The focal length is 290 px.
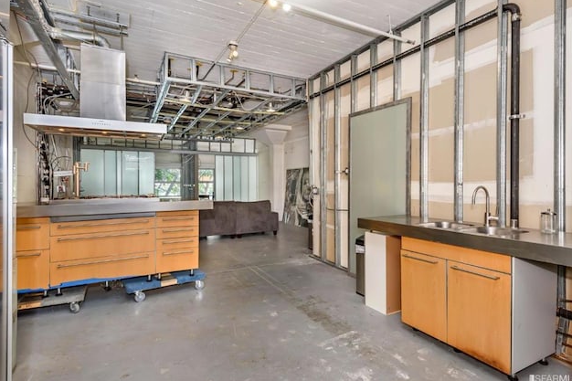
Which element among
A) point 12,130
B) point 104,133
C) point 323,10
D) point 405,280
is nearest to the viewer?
point 12,130

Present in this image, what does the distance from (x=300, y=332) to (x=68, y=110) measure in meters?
5.85

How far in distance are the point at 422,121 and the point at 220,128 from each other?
6.81m

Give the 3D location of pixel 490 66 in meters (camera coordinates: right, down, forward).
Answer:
(1.77, -1.08, 2.54)

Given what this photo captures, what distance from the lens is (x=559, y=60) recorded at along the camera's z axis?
2105mm

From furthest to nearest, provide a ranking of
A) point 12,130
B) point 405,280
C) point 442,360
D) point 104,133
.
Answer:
point 104,133, point 405,280, point 442,360, point 12,130

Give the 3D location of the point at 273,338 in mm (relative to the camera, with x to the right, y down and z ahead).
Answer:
(-103, 1239, 2470)

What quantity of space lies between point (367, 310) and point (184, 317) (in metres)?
1.83

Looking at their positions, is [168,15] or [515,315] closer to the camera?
[515,315]

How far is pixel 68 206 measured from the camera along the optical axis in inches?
117

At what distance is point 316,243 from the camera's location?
16.6 feet

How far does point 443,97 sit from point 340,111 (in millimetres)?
1708

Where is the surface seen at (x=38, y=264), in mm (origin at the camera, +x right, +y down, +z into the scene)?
(-2446, 732, 2932)

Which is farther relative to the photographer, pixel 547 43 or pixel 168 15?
pixel 168 15

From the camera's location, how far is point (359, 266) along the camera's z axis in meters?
3.42

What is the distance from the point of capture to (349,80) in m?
4.22

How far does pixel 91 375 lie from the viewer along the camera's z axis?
6.59 feet

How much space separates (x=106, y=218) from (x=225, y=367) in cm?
211

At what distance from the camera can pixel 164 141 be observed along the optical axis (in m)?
10.3

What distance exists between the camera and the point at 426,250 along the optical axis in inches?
93.5

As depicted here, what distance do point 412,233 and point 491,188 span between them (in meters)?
0.83

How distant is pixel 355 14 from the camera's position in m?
3.17

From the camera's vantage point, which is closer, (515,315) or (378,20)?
(515,315)
